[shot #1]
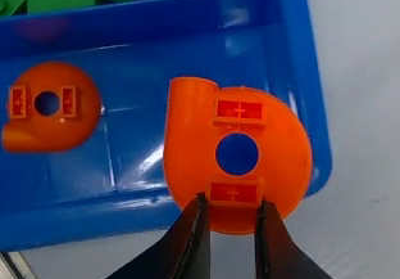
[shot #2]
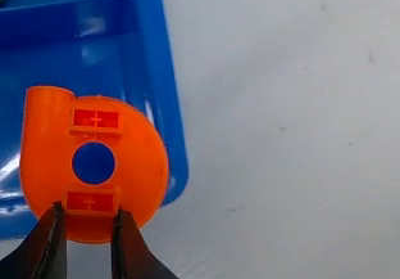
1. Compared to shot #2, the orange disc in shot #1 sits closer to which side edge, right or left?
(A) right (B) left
A
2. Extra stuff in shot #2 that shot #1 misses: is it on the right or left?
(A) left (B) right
B
